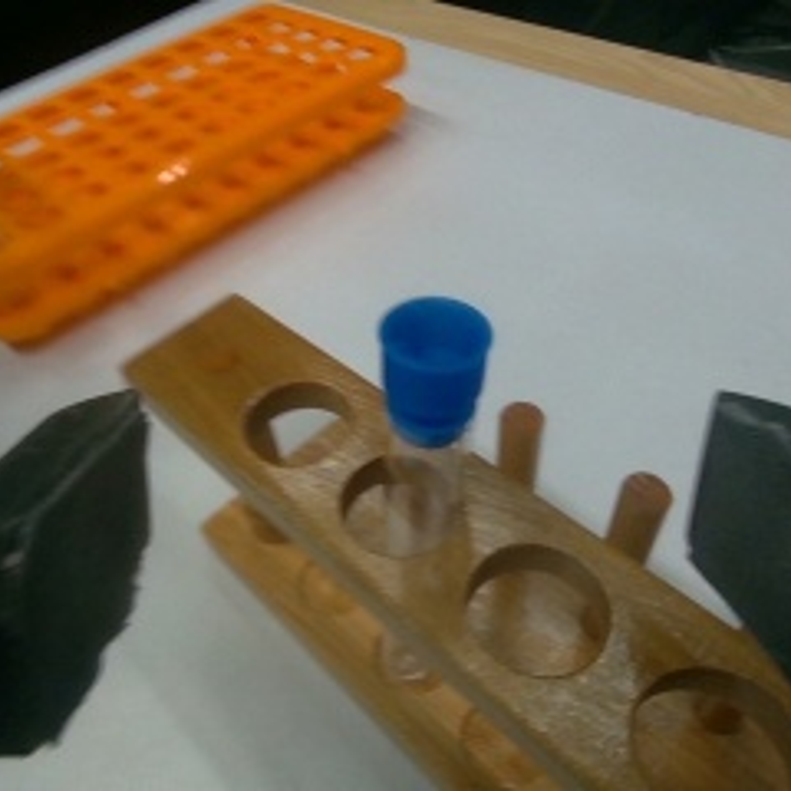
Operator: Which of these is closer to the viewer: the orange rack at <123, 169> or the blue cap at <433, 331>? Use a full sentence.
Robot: Comparing how far the orange rack at <123, 169> and the blue cap at <433, 331> are from the camera, the nearer is the blue cap.
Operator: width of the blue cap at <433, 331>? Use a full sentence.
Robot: Edge to edge, the blue cap at <433, 331> spans 1.4 centimeters.
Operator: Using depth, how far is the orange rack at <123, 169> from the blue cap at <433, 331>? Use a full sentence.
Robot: Between the orange rack at <123, 169> and the blue cap at <433, 331>, the distance is 25.7 centimeters.
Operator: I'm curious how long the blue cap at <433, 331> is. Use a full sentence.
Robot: In real life, the blue cap at <433, 331> is about 2.2 centimeters long.
